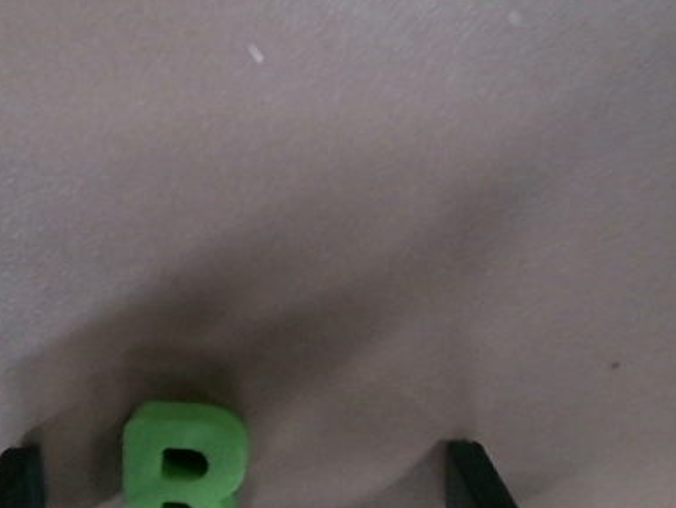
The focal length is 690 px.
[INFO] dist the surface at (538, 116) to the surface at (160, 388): 95 millimeters
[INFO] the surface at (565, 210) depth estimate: 140 millimeters
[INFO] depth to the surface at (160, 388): 145 millimeters
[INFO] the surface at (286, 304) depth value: 142 millimeters
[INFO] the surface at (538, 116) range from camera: 136 millimeters
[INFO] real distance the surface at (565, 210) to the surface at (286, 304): 59 millimeters
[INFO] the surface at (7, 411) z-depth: 145 millimeters
